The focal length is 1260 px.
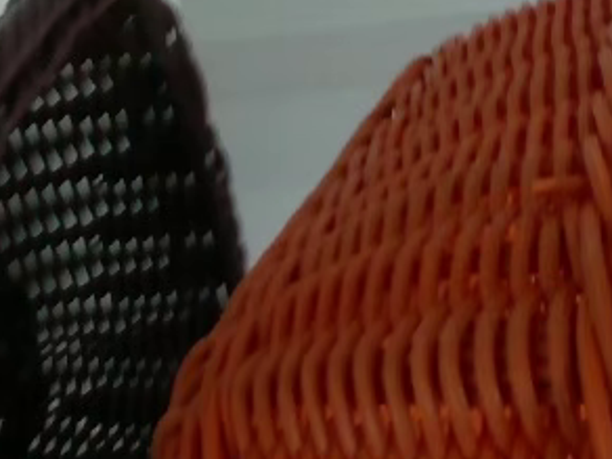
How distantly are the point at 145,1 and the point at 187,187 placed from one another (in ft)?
0.224

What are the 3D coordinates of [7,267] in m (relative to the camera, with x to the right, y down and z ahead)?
(-0.099, 0.012, 0.422)

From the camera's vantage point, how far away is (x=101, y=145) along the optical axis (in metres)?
0.399

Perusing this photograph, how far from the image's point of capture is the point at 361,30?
899 millimetres

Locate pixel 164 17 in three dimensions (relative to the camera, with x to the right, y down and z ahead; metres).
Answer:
(-0.042, -0.063, 0.377)

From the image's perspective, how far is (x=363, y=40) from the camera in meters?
0.909

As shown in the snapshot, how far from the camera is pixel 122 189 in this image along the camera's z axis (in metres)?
0.409

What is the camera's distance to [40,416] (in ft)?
1.467

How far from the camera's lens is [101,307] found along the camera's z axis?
435 mm

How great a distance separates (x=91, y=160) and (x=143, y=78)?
0.035m

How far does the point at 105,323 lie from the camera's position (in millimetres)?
438

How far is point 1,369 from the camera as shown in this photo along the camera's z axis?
1.436 feet

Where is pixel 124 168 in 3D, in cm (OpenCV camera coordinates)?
(-5.8, -1.9, 40.4)

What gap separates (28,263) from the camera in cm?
42.4
